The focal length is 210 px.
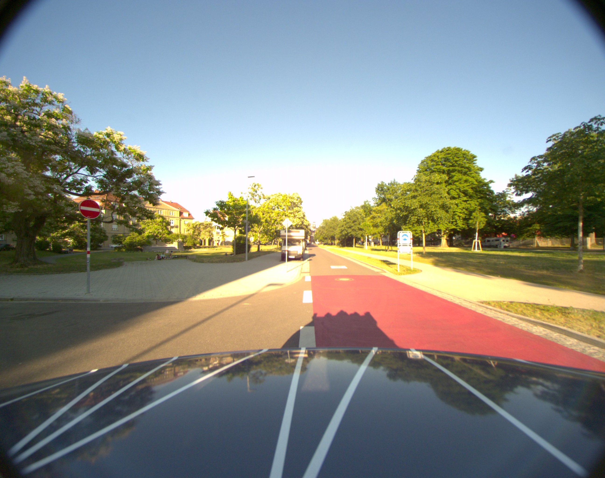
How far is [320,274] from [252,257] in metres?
11.0

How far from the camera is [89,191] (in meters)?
13.0

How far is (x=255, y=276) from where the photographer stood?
418 inches

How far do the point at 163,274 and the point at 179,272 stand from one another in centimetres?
69

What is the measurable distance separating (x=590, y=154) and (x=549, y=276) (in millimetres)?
4549

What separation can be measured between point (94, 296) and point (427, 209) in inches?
815

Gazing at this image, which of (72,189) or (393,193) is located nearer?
(72,189)

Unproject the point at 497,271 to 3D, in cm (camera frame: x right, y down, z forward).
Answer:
(941, 144, 1029)

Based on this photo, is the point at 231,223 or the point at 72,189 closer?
the point at 72,189

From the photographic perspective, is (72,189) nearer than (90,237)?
Yes

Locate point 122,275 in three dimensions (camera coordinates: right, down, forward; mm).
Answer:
(-8893, 1661, 10450)

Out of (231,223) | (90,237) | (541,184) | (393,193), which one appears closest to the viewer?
(541,184)

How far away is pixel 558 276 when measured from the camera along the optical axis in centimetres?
828

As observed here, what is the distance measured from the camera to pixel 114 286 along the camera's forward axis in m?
8.25

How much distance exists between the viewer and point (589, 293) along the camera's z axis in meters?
6.36

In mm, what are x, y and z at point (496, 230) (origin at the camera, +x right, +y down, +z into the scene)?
(54711, -3001, 60249)

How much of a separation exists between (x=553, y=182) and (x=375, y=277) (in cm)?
824

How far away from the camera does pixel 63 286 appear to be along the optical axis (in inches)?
314

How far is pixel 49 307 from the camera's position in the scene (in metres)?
5.86

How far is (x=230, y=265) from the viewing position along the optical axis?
14404 millimetres

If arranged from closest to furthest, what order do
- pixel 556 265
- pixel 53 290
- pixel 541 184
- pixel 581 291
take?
pixel 581 291 → pixel 53 290 → pixel 541 184 → pixel 556 265

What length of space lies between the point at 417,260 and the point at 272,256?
569 inches

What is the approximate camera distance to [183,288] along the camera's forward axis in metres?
7.89
